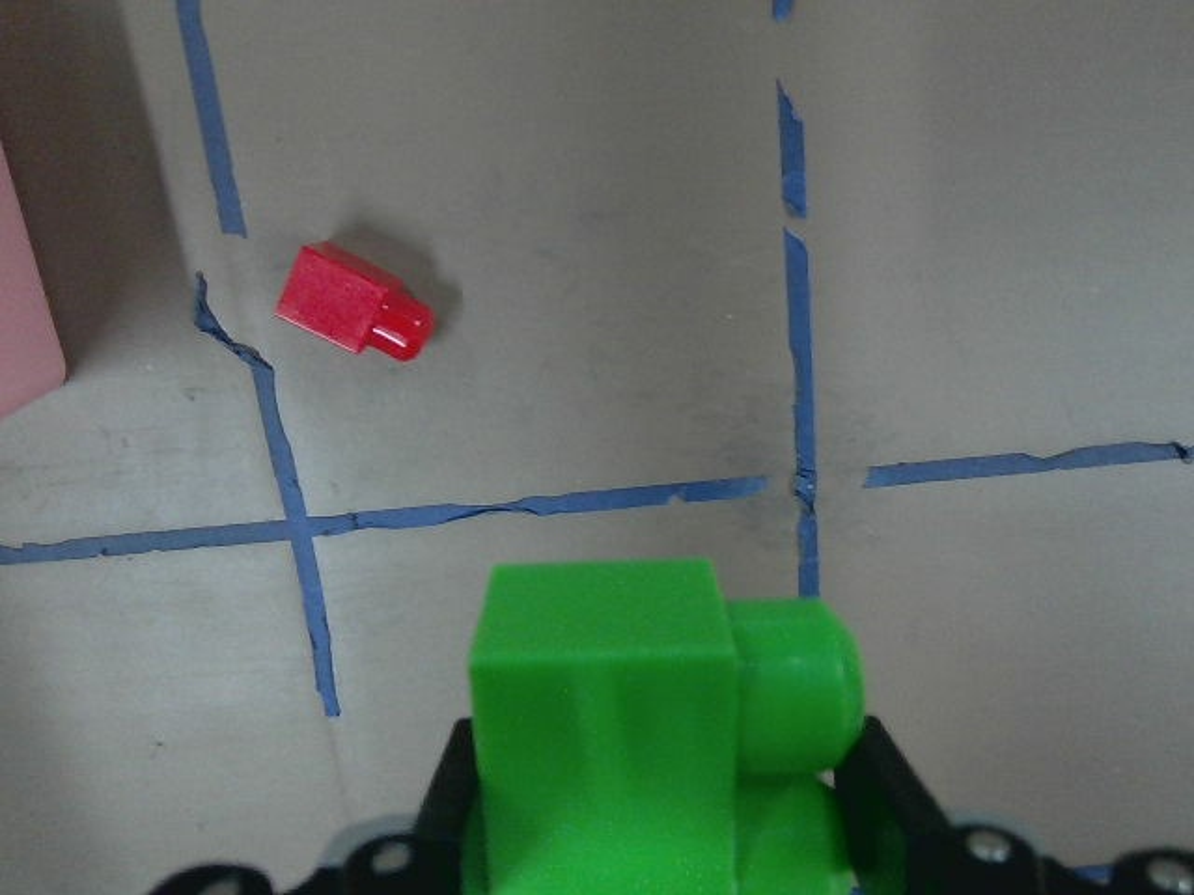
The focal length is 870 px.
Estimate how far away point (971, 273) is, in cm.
37.8
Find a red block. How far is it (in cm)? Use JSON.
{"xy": [338, 297], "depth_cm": 34.7}
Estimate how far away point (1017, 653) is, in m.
0.430
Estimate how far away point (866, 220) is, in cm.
37.1
